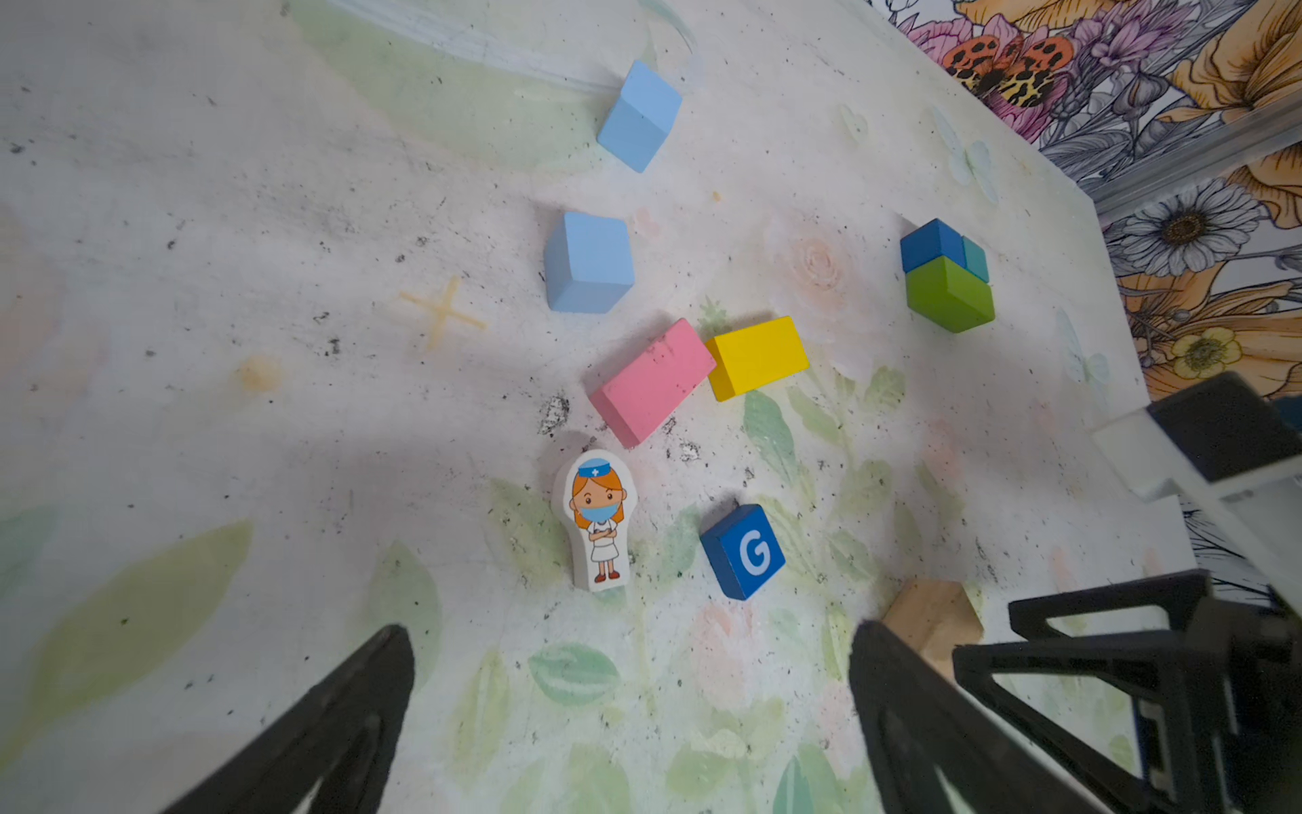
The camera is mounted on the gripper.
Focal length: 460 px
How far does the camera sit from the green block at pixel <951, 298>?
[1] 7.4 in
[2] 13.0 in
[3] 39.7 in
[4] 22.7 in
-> 2
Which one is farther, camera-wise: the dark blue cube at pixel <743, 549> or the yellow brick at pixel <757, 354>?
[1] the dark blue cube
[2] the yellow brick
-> 2
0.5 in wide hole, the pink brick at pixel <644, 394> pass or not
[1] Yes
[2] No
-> 2
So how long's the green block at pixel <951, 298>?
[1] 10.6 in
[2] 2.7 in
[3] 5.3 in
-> 2
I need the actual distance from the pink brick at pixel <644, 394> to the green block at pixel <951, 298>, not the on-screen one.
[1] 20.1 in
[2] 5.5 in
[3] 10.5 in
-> 3
